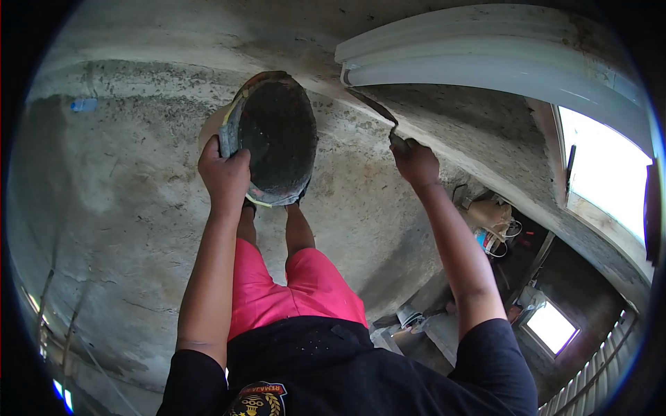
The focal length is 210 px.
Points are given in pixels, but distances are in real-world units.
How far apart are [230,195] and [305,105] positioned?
32.7 cm

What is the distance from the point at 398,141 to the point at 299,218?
2.045ft

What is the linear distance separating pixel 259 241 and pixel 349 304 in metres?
0.879

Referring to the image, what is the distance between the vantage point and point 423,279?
2.131 metres

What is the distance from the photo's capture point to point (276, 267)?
135.2 cm

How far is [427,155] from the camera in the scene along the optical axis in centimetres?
43.0

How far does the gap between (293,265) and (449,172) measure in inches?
53.77

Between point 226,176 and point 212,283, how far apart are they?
0.509 ft

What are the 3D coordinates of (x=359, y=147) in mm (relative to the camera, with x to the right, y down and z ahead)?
(150, -370, 1179)

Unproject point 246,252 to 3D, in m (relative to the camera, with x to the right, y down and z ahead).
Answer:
(-0.264, 0.122, 0.604)

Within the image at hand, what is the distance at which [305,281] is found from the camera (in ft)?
1.944

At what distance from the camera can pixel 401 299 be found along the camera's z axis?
2.091m

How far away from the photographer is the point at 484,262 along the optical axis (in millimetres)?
310

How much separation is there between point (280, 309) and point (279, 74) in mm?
512

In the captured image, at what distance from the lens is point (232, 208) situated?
0.929ft

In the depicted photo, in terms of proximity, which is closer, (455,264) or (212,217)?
(212,217)

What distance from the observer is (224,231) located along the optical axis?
0.276 metres

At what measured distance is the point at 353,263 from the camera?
1562 millimetres

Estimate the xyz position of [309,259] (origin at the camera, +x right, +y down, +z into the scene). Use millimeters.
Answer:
(-81, 163, 713)
